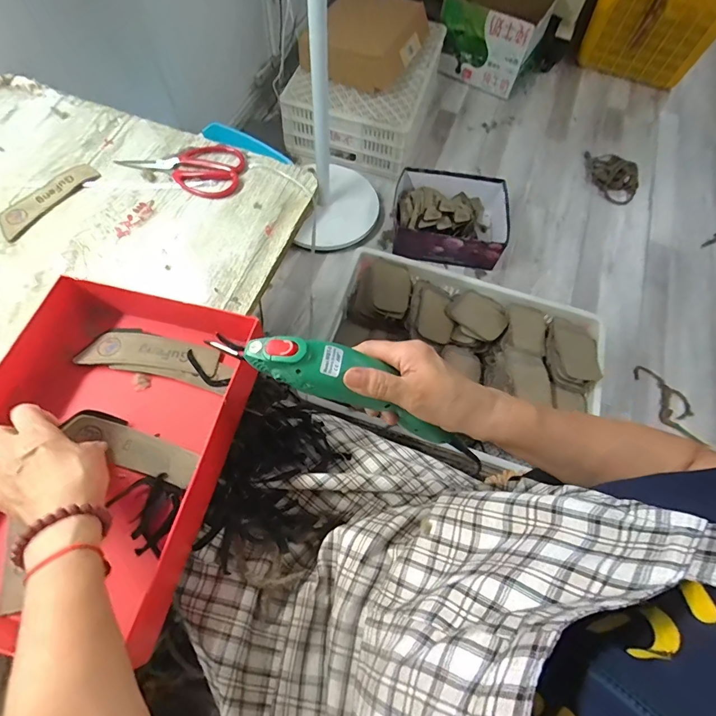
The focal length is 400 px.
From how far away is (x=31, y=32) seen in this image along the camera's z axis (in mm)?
847

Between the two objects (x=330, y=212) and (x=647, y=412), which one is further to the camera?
(x=330, y=212)

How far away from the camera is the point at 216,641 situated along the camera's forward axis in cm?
35.3

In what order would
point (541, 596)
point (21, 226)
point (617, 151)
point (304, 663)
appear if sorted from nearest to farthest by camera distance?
1. point (541, 596)
2. point (304, 663)
3. point (21, 226)
4. point (617, 151)

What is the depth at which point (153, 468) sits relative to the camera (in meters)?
0.414

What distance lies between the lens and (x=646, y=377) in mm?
1067

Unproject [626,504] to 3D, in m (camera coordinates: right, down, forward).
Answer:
(0.168, 0.092, 0.252)

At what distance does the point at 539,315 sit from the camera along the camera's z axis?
945 millimetres

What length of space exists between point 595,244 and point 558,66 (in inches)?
38.35

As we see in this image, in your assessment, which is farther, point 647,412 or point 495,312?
point 647,412

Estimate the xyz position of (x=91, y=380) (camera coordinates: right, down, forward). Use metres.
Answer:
(-0.302, 0.026, 0.456)

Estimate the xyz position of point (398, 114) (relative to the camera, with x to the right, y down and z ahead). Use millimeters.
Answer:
(126, -758, 1253)

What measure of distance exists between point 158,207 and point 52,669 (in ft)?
1.795

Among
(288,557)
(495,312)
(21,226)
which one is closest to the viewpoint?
(288,557)

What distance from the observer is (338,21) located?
1332 millimetres

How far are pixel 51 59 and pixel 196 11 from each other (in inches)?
25.21

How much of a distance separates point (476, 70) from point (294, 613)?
76.59 inches

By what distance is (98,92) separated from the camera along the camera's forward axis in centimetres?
98.2

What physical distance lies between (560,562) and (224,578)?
30.0 cm

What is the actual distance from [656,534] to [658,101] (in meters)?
1.842

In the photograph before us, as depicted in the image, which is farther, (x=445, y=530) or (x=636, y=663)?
(x=445, y=530)

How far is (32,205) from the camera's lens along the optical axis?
1.878ft

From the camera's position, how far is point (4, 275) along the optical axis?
0.523 m
